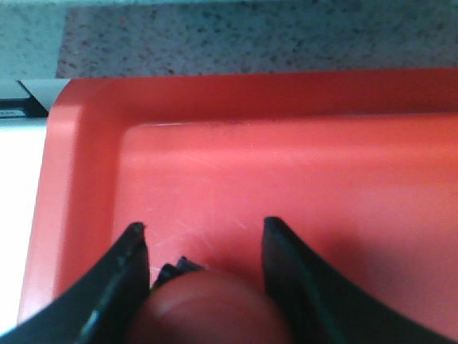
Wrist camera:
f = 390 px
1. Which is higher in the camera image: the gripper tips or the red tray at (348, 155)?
The red tray at (348, 155).
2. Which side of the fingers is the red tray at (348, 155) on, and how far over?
6.5 centimeters to the right.
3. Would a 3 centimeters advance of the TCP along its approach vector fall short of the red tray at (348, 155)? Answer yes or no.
Yes
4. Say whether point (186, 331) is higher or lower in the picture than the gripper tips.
Lower.
